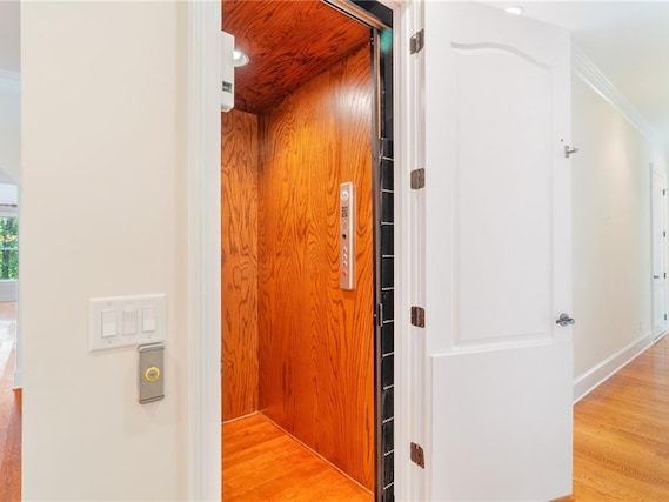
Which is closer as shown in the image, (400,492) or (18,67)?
(400,492)

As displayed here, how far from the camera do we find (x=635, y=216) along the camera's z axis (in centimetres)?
397

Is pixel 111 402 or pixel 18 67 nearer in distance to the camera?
pixel 111 402

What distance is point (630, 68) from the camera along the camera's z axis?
2.93 meters

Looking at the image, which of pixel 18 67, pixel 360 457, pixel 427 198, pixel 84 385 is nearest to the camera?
pixel 84 385

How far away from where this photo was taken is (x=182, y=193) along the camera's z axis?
86 centimetres

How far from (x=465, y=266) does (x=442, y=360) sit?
1.34 feet

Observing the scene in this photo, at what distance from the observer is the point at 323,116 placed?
2.20m

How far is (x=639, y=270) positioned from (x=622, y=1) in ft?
10.1

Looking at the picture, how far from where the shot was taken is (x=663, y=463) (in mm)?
2145

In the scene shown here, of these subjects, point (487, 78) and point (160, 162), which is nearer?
point (160, 162)

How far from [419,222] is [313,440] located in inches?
65.7

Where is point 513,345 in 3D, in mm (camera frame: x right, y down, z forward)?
(818, 433, 1620)

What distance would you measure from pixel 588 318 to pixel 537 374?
178 cm

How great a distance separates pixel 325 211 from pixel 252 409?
5.86 feet

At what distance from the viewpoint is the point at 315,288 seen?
2.25 m

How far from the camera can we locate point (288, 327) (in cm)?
250

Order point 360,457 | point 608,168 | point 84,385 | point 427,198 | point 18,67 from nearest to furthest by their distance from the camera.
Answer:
1. point 84,385
2. point 427,198
3. point 360,457
4. point 18,67
5. point 608,168

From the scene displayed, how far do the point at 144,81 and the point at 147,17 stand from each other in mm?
164

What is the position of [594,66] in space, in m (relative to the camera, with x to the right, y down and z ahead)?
(2.10, -1.50, 2.88)

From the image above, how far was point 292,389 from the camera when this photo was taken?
96.8 inches

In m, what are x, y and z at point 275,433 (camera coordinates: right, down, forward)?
(-0.44, 1.34, 2.52)

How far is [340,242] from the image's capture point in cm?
204
